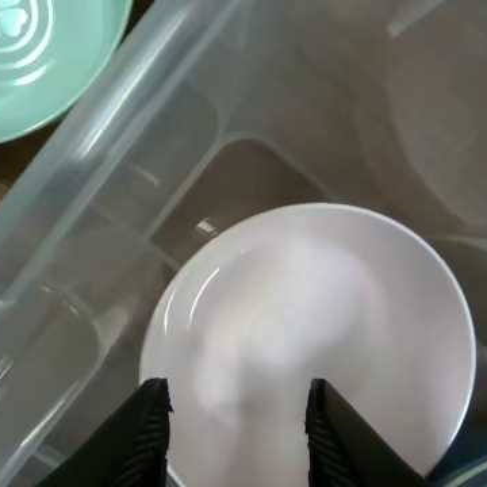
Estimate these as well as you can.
To line the gripper up with the container @ (467,117), it should move 110 mm right and 35 mm up.
The fingertips would come level with the container @ (467,117) after a forward move of 146 mm.
